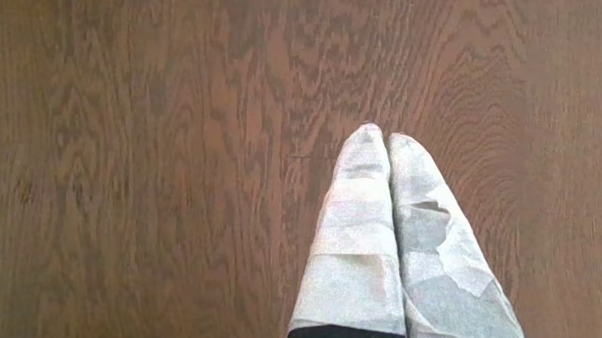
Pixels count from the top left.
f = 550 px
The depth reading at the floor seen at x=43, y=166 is 60 cm.
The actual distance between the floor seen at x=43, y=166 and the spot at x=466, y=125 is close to 45 cm.
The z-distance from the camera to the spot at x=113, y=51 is 60 cm.
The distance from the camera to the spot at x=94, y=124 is 60 cm.
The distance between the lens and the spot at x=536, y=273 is 57 cm.
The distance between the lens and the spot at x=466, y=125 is 58 cm.
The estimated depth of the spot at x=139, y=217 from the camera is 59 cm.
